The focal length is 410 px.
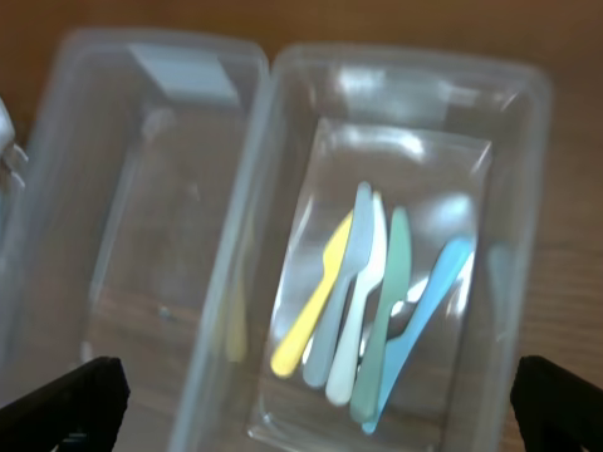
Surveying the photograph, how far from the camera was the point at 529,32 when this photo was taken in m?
0.356

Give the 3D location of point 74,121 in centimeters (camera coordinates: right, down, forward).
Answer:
(-19.8, -9.2, 36.1)

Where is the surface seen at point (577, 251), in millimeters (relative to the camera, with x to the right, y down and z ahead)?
(219, 21, 315)

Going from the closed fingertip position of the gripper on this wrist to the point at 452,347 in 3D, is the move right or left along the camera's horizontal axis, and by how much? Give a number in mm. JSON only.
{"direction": "right", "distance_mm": 119}

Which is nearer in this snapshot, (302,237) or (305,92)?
(305,92)

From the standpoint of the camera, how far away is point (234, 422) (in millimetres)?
355

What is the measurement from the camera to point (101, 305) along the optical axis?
40.7 cm

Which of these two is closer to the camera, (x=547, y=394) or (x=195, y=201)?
(x=547, y=394)

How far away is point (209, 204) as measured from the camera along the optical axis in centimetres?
39.9

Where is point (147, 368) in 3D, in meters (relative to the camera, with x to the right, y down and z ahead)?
(-0.143, 0.133, 0.383)

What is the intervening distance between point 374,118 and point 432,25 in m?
0.112

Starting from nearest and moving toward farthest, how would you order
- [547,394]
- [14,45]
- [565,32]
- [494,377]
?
[547,394], [494,377], [565,32], [14,45]

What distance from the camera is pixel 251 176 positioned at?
0.293 metres

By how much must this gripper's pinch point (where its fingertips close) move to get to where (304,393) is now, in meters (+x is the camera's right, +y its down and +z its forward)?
(0.000, 0.108, 0.251)

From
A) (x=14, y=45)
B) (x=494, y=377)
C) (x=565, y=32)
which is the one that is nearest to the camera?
(x=494, y=377)

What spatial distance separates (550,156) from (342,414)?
0.277 meters

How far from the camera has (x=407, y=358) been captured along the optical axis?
1.086 ft

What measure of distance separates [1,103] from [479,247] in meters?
0.548

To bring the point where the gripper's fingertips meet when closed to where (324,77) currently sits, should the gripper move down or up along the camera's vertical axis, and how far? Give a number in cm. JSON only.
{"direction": "up", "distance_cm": 14.8}

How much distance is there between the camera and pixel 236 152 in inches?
15.81

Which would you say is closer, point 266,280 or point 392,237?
point 392,237

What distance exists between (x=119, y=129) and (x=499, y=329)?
384 mm

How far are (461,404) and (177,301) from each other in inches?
10.33

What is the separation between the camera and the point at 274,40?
1.362 feet

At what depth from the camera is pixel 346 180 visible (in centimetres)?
37.1

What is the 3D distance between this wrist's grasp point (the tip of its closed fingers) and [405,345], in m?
0.253

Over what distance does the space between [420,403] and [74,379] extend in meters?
0.302
